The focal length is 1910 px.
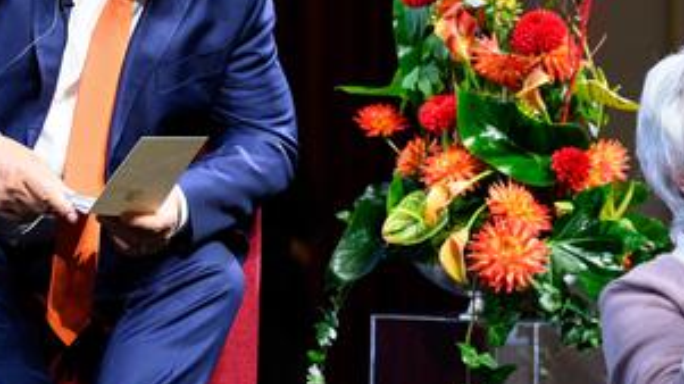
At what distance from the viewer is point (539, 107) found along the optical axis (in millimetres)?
3112

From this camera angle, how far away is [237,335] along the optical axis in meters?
2.97

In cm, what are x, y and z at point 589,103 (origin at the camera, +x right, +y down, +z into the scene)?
(41, -15, 316)

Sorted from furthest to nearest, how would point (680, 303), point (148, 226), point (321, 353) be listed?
1. point (321, 353)
2. point (148, 226)
3. point (680, 303)

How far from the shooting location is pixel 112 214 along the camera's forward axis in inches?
103

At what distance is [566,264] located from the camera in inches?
120

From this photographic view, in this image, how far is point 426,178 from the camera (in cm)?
309

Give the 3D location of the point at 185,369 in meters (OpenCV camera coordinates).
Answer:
(-0.22, 0.25, 2.75)

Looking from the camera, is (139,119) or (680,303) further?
(139,119)

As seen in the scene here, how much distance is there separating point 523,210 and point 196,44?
0.57 meters

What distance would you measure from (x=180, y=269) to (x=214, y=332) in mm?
107

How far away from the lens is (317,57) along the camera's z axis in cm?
600

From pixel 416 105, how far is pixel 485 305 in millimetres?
358

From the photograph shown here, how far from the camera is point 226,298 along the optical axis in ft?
9.33

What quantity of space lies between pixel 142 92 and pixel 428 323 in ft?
2.43

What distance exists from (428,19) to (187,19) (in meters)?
0.48

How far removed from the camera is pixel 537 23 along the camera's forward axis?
3.02 metres

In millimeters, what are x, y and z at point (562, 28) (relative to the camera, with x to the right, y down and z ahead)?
(352, -261, 3044)

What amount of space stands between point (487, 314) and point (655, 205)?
10.4 ft

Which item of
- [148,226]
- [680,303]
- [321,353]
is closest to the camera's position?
[680,303]

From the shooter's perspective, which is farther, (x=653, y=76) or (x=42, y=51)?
(x=42, y=51)

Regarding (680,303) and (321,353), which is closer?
(680,303)

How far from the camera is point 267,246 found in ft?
19.7
